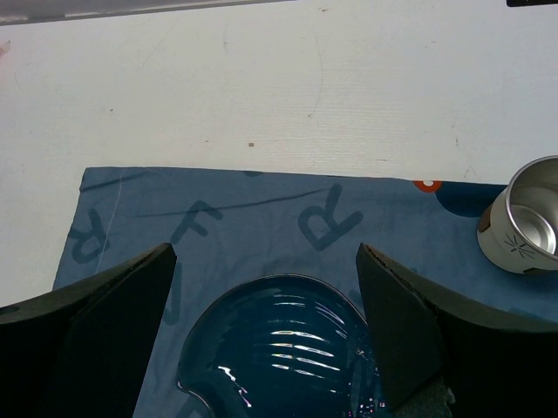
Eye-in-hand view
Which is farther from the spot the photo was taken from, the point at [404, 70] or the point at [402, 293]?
the point at [404, 70]
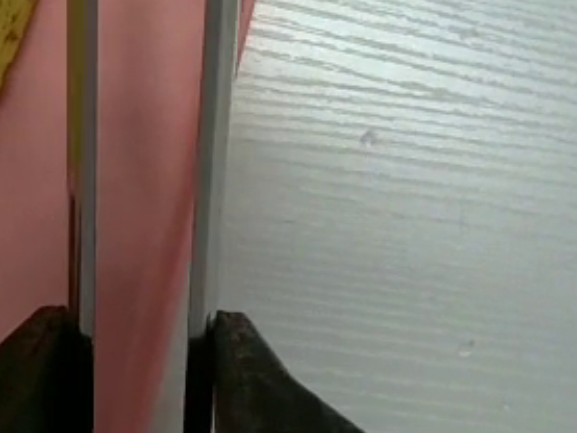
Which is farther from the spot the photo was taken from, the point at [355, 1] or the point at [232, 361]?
the point at [355, 1]
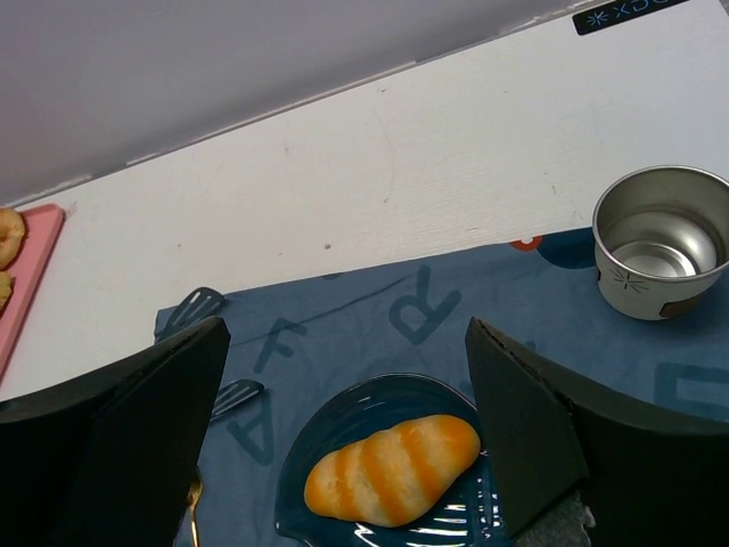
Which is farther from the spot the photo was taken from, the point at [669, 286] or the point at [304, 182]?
the point at [304, 182]
